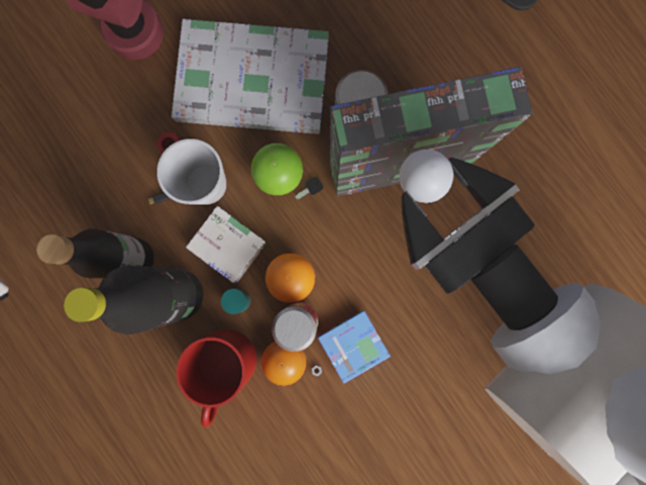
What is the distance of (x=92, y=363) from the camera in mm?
765

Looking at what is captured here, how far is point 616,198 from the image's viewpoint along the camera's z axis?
2.537ft

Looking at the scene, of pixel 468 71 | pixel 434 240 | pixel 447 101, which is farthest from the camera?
pixel 468 71

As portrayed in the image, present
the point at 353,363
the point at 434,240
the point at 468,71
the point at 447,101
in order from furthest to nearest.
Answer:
the point at 468,71, the point at 353,363, the point at 447,101, the point at 434,240

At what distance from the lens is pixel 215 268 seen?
747mm

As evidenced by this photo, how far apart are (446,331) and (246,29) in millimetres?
530

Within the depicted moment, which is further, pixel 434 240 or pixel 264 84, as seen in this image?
pixel 264 84

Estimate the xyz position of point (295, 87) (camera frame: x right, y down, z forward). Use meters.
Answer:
(-0.041, -0.227, 0.771)

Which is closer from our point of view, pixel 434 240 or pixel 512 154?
pixel 434 240

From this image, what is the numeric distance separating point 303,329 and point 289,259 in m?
0.121

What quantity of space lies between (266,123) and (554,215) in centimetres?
44.2

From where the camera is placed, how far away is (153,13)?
30.14 inches

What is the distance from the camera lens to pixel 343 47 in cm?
79.4

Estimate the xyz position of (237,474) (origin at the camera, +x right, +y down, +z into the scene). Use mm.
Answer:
(-122, 331, 752)

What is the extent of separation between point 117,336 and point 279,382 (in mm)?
251

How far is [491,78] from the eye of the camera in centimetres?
51.5

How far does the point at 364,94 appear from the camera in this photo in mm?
664

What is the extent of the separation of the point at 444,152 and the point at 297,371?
1.131ft

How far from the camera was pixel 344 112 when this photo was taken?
20.25 inches

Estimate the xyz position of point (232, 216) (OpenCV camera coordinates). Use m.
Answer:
(-0.133, -0.038, 0.778)

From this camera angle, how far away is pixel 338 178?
63.8 cm

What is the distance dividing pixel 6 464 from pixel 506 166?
0.844 meters
